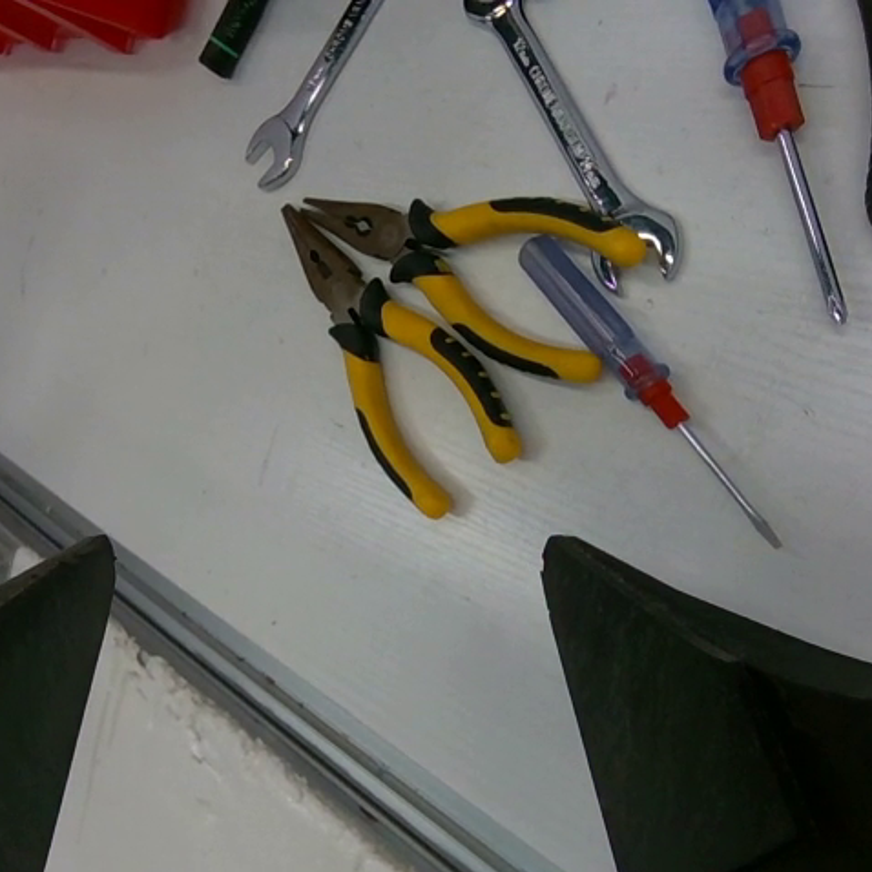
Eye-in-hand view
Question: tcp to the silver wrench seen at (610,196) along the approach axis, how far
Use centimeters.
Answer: 14.5 centimeters

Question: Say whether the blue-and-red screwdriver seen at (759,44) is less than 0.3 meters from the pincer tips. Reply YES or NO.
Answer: YES

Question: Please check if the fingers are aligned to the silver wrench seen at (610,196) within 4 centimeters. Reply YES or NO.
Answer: NO

